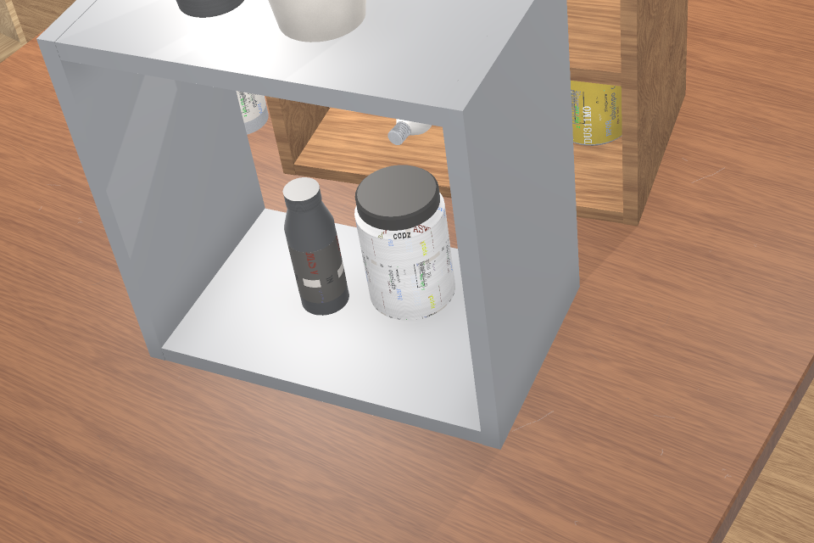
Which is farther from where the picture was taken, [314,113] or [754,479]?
[314,113]

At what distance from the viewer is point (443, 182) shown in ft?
4.262

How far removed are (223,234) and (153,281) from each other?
109 millimetres

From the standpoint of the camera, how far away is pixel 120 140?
41.87 inches

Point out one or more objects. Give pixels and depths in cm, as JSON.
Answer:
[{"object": "bottle", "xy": [314, 249], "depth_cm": 113.3}]

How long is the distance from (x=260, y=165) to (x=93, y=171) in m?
0.339

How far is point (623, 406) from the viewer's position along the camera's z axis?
109.1cm

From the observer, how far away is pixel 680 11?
1.273m

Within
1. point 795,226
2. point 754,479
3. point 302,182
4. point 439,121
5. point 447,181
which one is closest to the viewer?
point 439,121

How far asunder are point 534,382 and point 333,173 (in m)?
0.333

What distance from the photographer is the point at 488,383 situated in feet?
3.360

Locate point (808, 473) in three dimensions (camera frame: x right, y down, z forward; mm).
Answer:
(556, 279, 1907)

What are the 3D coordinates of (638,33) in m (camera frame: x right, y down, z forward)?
(0.187, -0.192, 1.110)

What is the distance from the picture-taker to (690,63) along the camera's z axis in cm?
141.3

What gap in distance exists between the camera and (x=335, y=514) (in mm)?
1048

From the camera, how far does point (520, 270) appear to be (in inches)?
40.42

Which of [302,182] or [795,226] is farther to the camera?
[795,226]

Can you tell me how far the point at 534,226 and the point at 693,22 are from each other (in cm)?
52.8
